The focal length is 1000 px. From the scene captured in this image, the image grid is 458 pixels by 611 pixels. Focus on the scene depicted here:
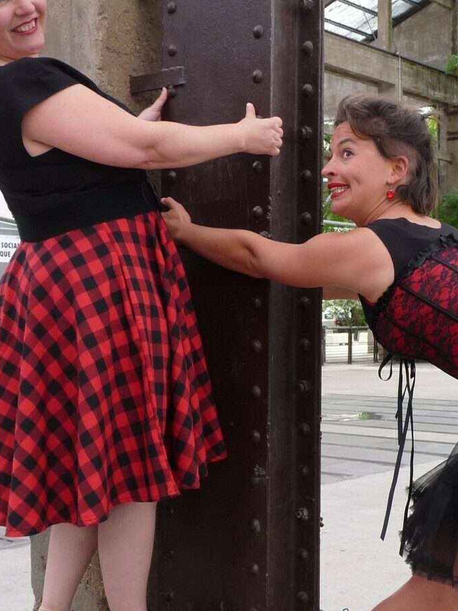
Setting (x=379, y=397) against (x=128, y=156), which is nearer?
(x=128, y=156)

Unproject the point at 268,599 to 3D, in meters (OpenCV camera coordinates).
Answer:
(0.09, 0.67, 2.27)

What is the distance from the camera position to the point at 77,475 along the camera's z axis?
2052 millimetres

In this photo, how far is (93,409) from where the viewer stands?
6.66ft

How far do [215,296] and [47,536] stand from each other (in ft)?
2.94

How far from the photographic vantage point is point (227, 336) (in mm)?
2364

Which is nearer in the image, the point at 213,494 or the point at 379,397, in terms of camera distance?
the point at 213,494

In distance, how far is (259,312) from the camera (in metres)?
2.30

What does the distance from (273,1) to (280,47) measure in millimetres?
101

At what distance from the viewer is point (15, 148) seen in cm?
215

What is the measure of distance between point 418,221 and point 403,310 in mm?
262

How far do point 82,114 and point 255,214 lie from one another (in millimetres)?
462

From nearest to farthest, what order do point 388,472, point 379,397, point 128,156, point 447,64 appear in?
1. point 128,156
2. point 388,472
3. point 379,397
4. point 447,64

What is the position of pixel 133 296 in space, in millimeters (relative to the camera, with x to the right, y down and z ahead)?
(-199, -18, 2120)

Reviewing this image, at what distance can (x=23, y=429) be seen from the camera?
2.10 meters

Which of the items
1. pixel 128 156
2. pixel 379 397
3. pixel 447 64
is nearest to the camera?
pixel 128 156

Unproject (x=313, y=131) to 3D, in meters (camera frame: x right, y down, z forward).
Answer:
(0.20, -0.41, 2.36)

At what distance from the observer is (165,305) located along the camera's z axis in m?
2.25

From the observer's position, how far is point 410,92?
96.5ft

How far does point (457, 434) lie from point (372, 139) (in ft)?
33.1

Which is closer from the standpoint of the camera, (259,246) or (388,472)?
(259,246)

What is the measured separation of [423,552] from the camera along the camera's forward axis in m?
2.14

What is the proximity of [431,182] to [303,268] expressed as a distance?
559 mm
